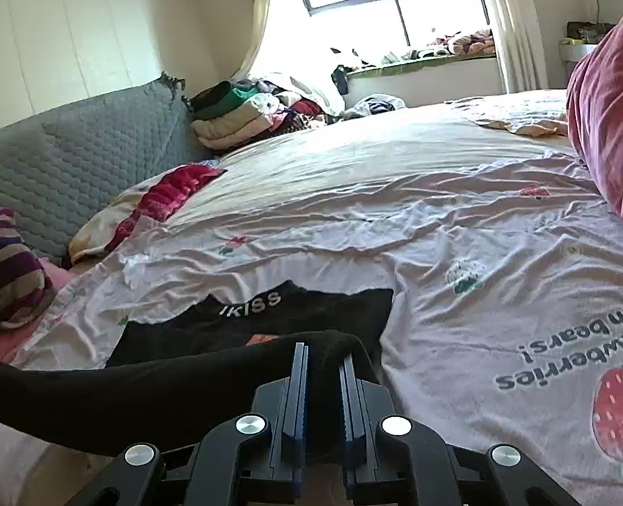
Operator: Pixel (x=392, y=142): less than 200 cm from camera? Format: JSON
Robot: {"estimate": true}
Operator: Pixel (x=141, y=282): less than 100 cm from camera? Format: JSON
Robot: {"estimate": true}
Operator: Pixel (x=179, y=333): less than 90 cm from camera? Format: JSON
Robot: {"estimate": true}
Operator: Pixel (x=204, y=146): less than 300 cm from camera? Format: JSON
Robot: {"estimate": true}
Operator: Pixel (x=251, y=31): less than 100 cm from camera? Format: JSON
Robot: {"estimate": false}
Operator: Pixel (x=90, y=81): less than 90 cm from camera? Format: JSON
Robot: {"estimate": false}
